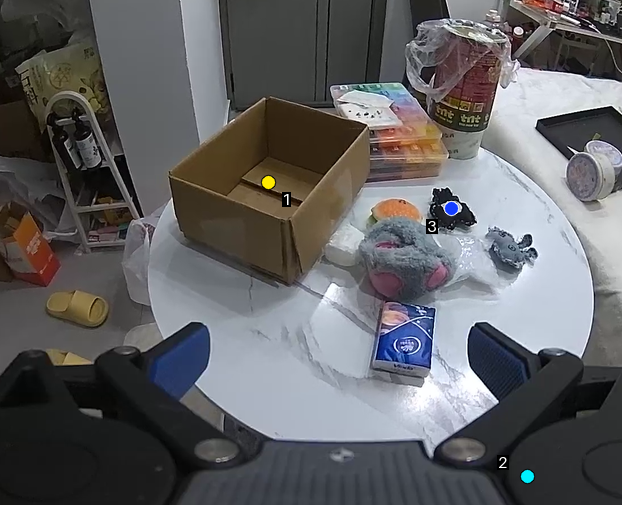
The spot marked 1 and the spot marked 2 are 21 inches apart.
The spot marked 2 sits 2 inches from the camera.
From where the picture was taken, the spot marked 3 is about 20 inches away.
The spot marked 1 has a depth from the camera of 22 inches.
